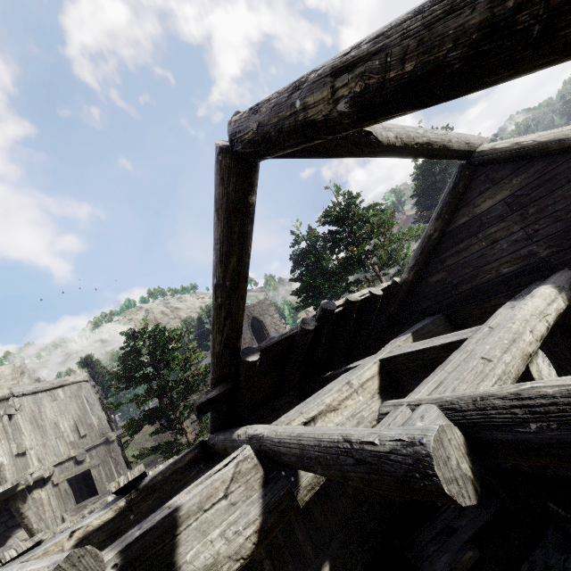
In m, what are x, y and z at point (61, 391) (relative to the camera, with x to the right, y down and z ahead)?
(-8.79, 4.14, 11.18)

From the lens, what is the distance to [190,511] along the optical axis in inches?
107

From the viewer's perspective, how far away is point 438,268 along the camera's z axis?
6.16m

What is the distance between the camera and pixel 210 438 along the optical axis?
5.29 meters

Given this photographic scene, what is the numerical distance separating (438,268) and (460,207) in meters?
1.31

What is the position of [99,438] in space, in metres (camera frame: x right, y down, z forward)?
(-7.19, 5.91, 11.03)

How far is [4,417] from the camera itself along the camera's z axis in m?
9.03

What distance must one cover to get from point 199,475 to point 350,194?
1278 cm

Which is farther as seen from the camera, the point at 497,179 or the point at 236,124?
the point at 497,179

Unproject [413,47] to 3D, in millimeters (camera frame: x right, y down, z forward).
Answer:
(584, -1085, 1303)

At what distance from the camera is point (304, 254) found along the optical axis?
23.1m

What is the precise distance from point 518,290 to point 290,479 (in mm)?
4833

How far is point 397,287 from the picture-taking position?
6758mm

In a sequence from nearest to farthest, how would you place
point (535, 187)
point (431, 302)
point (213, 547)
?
point (213, 547)
point (535, 187)
point (431, 302)

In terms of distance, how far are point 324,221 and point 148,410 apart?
43.0ft

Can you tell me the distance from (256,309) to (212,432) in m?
25.5

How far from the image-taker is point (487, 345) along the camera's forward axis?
8.89 ft

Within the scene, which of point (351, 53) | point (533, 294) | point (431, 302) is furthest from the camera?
point (431, 302)

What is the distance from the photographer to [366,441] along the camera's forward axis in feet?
6.57

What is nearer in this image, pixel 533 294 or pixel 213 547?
pixel 213 547

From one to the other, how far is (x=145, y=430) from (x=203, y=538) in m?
48.2

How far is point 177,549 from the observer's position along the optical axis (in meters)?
2.58

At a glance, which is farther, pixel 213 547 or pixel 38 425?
pixel 38 425
